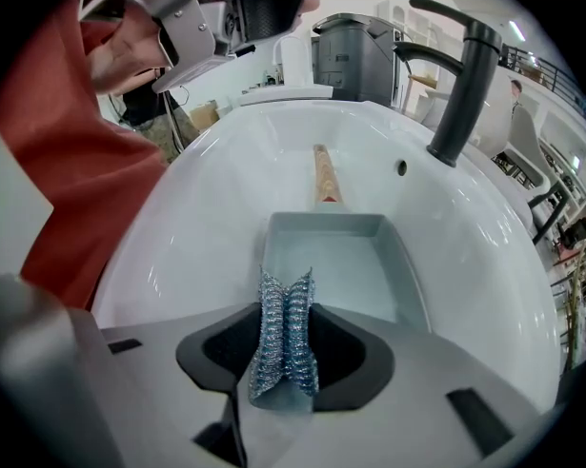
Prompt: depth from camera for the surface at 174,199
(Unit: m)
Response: It's 0.107 metres away.

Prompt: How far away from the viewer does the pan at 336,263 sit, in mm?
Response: I'd estimate 179 millimetres.

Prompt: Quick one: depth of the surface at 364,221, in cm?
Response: Looks like 19.1 centimetres.

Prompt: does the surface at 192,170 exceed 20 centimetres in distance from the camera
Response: no

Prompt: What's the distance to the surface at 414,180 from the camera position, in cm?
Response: Maybe 13.4 centimetres.

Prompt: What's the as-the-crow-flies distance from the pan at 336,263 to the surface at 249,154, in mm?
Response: 230 millimetres or so.

